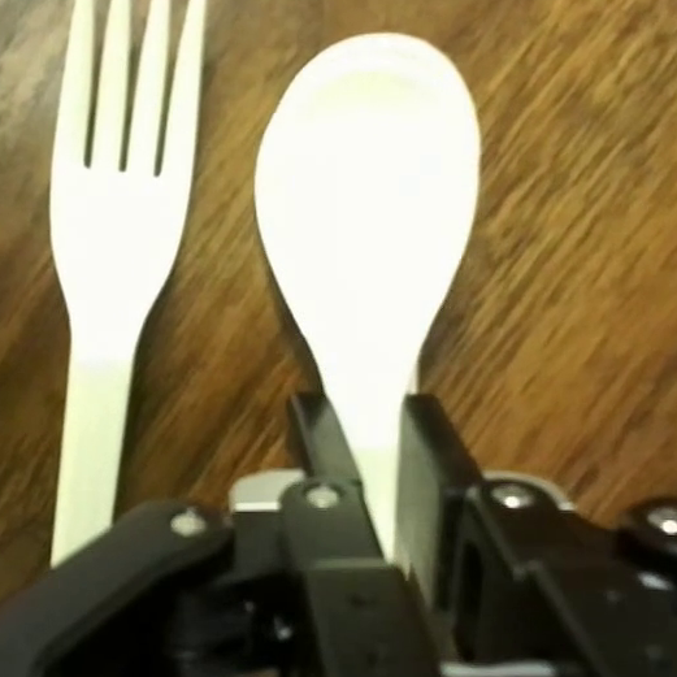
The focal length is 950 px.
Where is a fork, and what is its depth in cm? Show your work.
Location: (118, 192)
Edges: (54, 264), (165, 278)
Apparent span = √((165 − 54)² + (278 − 264)²) = 112 px
Real span ≈ 2.0 cm
Depth = focal length × real span ÷ apparent span = 950 × 2.0 ÷ 112 = 17.0 cm
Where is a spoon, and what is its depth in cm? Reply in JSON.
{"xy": [367, 166], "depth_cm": 17.2}
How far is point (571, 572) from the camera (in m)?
0.103
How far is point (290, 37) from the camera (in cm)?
17.3
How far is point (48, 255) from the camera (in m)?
0.175
